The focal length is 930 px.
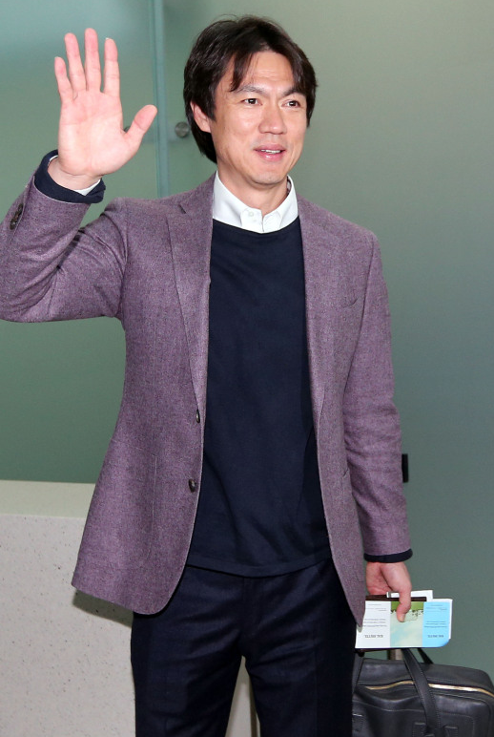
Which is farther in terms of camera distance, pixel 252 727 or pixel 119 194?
pixel 119 194

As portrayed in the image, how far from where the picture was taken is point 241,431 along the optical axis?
57.7 inches

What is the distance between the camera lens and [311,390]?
149 centimetres

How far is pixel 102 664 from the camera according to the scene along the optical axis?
1840 millimetres

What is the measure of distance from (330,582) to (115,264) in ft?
2.06

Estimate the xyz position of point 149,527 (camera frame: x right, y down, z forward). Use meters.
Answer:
(-0.16, 0.25, 1.49)

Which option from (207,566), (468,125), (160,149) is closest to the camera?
(207,566)

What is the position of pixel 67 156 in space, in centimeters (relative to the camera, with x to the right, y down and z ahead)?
(-24, -29, 126)

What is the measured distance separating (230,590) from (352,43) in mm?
1949

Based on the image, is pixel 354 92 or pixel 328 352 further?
pixel 354 92

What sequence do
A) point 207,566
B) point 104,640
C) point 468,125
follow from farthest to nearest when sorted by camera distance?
point 468,125 > point 104,640 > point 207,566

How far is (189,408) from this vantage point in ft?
4.69

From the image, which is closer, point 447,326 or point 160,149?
point 447,326

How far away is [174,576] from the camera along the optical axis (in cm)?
143

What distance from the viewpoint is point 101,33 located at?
3387 millimetres

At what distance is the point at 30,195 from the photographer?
4.19ft

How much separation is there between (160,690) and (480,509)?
157cm

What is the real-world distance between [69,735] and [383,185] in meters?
1.79

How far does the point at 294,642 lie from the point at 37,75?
8.87ft

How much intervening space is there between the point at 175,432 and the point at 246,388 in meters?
0.13

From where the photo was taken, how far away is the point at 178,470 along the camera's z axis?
144 centimetres

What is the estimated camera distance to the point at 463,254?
275 cm

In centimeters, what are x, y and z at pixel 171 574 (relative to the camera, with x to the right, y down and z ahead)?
(-12, 32, 143)
